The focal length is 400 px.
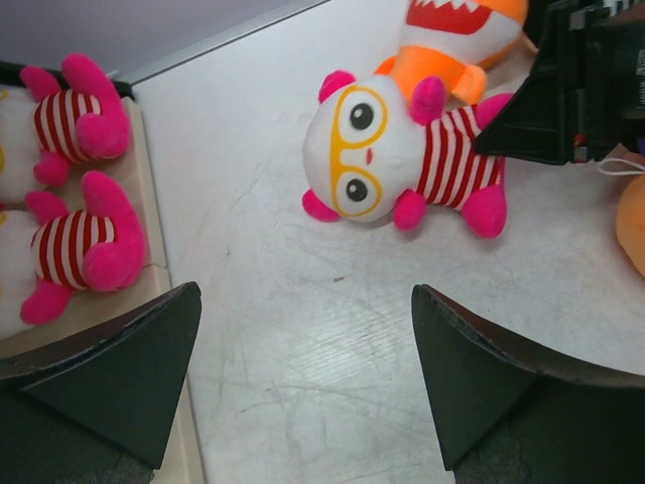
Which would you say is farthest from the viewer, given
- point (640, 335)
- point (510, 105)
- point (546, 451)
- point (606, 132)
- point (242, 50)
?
point (242, 50)

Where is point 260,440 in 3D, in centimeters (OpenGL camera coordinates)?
(-5.4, -17.4, -35.5)

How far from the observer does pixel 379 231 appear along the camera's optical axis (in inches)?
15.53

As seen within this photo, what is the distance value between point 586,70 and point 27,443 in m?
0.297

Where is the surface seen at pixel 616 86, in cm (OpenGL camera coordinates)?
(17.3, 9.4, -22.9)

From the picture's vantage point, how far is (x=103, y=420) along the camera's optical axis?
3.33 inches

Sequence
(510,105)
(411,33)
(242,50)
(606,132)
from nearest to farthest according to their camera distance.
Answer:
1. (606,132)
2. (510,105)
3. (411,33)
4. (242,50)

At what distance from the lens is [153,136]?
49.3 centimetres

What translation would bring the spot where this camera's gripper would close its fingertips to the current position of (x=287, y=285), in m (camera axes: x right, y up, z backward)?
(-0.028, -0.022, -0.247)

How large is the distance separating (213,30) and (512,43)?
1.247ft

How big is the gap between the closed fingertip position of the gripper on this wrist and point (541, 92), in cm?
22.9

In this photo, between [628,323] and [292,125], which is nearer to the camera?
[628,323]

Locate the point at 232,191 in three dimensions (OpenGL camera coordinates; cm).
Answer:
(-9.9, 6.2, -44.5)

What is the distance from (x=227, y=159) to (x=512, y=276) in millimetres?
326

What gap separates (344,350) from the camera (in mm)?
365

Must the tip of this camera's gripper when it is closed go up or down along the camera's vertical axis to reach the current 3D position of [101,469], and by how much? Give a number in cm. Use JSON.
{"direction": "down", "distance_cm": 3.1}

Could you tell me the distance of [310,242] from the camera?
40.6 cm

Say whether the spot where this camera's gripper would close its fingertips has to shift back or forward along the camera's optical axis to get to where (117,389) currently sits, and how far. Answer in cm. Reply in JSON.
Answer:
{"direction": "back", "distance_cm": 5.9}

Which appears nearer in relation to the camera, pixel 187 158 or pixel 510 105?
pixel 510 105

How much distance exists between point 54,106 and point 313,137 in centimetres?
28.4

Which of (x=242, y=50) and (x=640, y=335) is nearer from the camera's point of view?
(x=640, y=335)

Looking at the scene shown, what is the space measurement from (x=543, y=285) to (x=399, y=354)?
5.55 inches

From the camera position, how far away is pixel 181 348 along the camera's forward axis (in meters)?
0.131

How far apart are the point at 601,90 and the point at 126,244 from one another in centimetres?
38.0

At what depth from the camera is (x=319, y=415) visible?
352 mm

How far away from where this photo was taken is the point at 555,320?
33.7cm

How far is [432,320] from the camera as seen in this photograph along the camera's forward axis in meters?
0.123
